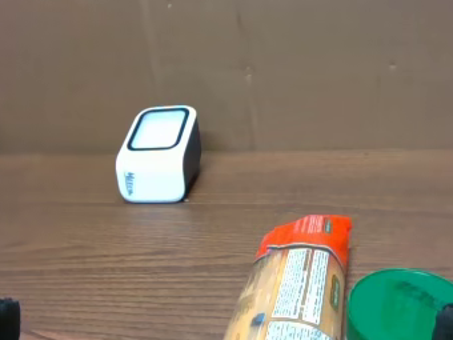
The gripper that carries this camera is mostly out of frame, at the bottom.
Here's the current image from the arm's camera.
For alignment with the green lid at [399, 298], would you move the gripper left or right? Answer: right
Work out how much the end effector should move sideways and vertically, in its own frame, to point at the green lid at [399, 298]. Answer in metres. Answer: right by 0.093 m and down by 0.094 m
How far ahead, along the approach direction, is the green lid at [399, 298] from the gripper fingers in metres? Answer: 0.114 m
